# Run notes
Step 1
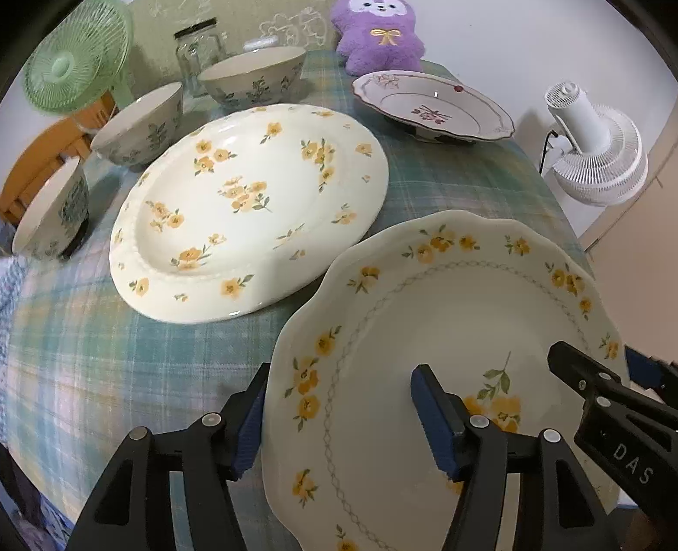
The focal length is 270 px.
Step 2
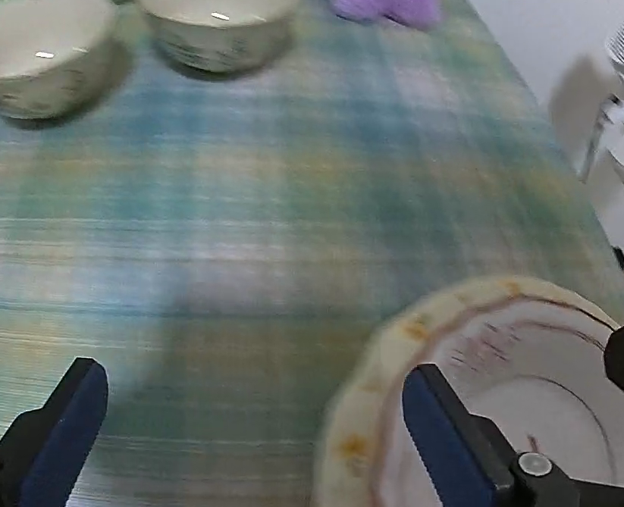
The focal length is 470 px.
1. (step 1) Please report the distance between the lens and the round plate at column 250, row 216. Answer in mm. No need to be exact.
172 mm.
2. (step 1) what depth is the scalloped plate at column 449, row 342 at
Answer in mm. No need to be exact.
126 mm.
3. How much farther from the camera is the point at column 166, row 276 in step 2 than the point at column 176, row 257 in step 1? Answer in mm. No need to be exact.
96 mm.
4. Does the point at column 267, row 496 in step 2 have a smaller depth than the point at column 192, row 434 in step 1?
No.
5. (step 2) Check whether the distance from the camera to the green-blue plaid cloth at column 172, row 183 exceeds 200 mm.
Yes.
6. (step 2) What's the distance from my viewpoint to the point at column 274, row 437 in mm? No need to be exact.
209 mm.
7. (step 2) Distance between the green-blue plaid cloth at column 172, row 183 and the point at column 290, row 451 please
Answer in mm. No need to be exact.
176 mm.
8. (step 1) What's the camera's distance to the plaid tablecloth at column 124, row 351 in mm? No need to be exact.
134 mm.
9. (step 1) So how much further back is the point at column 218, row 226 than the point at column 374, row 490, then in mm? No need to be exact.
81 mm.
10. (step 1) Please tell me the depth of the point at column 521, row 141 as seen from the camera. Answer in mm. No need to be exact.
539 mm.
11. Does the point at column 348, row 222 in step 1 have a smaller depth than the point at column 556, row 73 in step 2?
Yes.
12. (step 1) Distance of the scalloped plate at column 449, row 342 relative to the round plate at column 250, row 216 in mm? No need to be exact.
147 mm.
